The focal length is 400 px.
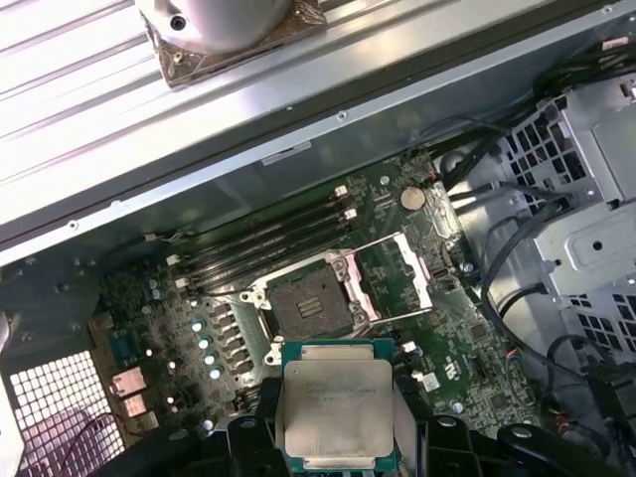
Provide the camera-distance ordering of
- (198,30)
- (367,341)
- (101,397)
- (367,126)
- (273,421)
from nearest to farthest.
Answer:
1. (273,421)
2. (367,341)
3. (367,126)
4. (101,397)
5. (198,30)

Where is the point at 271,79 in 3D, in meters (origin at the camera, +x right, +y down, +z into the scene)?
(-0.041, -0.154, 0.369)

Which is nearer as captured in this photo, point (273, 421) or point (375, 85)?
point (273, 421)

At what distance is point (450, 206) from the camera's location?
1.089 feet

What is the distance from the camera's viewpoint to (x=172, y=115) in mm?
368

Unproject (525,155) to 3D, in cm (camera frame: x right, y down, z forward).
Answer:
(16.8, -7.0, 31.3)

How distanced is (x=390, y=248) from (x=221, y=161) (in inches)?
7.26

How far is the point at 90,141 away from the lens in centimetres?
36.8

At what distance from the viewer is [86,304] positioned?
0.272 meters

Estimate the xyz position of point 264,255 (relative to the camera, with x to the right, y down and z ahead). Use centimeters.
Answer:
(-4.2, 1.1, 33.0)

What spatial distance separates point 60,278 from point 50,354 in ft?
0.167

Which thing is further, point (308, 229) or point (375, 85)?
point (308, 229)

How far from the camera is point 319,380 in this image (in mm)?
156

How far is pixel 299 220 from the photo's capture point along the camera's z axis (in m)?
0.331

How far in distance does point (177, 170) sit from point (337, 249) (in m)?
0.169

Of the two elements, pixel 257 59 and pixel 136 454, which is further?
pixel 257 59

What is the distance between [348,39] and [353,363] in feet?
1.046

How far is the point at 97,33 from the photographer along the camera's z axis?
375 mm

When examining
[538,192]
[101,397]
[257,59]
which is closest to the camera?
[101,397]

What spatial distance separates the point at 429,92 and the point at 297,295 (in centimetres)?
19.1

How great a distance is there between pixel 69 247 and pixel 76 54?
242 millimetres

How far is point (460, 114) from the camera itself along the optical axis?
296mm

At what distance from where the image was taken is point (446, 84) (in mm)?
189
